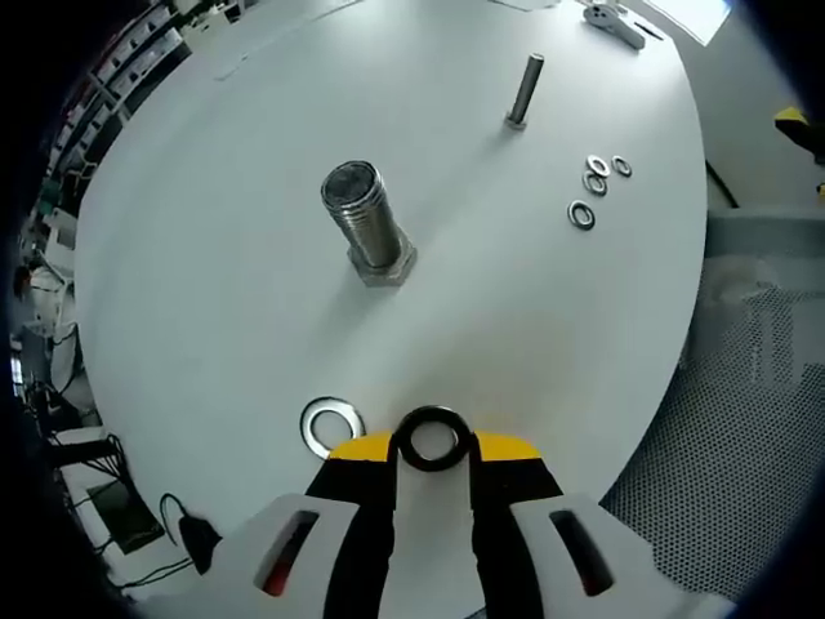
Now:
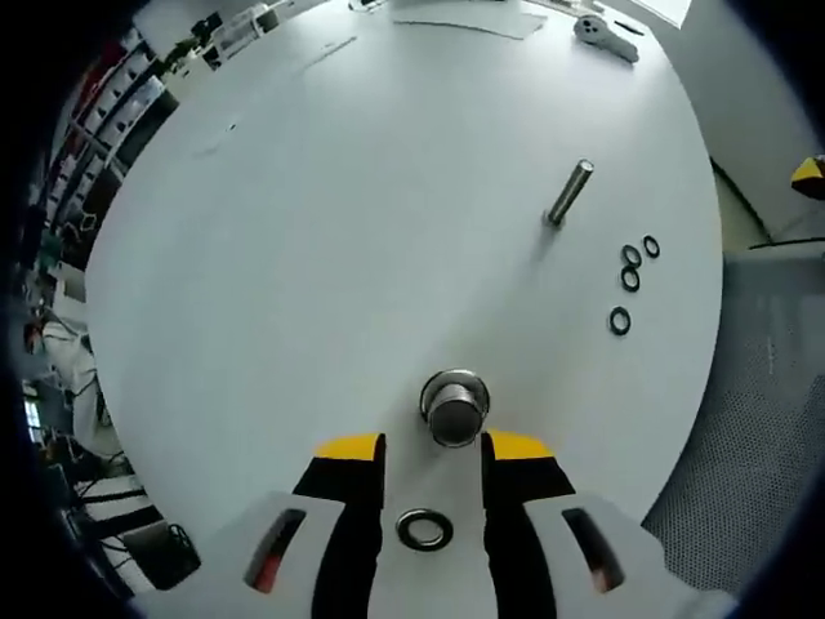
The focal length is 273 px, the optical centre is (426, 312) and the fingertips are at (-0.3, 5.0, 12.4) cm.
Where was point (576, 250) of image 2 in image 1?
[538, 152]
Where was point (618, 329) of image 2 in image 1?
[579, 223]
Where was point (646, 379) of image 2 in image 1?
[614, 287]
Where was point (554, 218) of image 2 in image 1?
[515, 118]
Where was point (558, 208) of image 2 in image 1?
[518, 106]
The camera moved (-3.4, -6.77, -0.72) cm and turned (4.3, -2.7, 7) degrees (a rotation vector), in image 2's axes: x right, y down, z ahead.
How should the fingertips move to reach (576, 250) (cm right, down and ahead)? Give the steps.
In image 1: (538, 152)
Lens distortion: too large to triangulate
Depth ≈ 16.5 cm
Right of the camera ≈ 10.4 cm
Down from the camera ≈ -4.2 cm
Offset = (right, down, depth) - fingertips = (10.4, -4.2, 16.5) - (-0.3, 5.0, 12.4) = (10.7, -9.2, 4.1) cm
Between the fingers? no
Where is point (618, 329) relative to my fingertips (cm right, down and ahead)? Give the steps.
In image 1: (579, 223)
Lens distortion: too large to triangulate
Depth ≈ 15.0 cm
Right of the camera ≈ 12.9 cm
Down from the camera ≈ 1.2 cm
Offset = (right, down, depth) - fingertips = (12.9, 1.2, 15.0) - (-0.3, 5.0, 12.4) = (13.2, -3.8, 2.6) cm
Between the fingers? no
